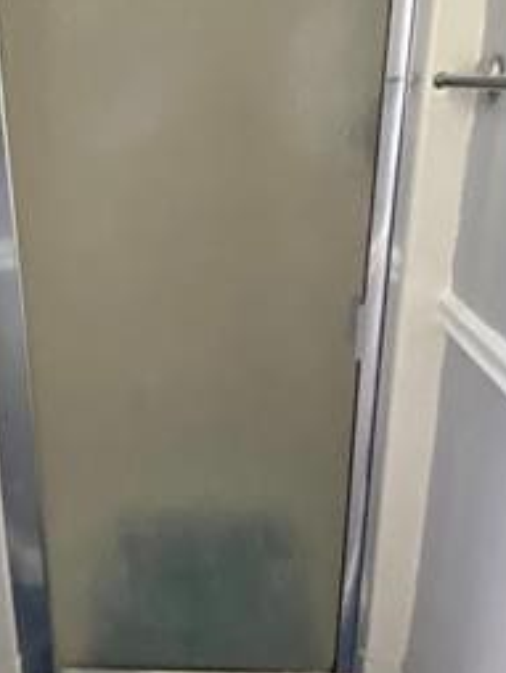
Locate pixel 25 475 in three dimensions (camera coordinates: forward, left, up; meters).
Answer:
(1.57, 0.48, -0.29)

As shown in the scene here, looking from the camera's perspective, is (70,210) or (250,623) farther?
(250,623)

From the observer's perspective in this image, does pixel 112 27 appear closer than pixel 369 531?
Yes

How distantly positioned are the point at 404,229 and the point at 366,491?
583 millimetres

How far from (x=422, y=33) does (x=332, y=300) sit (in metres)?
0.54

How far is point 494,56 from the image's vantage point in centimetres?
116

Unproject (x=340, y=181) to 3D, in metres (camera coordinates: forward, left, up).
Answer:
(1.45, -0.17, 0.31)

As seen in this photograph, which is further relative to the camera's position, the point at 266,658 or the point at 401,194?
the point at 266,658

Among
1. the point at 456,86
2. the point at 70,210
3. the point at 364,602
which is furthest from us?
the point at 364,602

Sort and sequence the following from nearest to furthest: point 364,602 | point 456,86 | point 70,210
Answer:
1. point 456,86
2. point 70,210
3. point 364,602

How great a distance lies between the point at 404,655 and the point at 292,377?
0.67m

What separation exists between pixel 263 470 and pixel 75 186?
729 millimetres

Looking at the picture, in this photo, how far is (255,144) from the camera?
142cm

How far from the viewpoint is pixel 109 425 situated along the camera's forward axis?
1.60 metres

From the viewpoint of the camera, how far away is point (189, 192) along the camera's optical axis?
4.74ft

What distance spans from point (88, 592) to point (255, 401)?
61cm

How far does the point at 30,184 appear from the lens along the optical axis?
1.40 metres

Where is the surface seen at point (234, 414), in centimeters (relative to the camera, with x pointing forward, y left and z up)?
(161, 4, -16)

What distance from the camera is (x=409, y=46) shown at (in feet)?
4.33

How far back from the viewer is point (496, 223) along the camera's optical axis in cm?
117

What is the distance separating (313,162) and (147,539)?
3.01 ft

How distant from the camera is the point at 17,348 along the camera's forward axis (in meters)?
1.46

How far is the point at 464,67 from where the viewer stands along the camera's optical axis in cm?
125
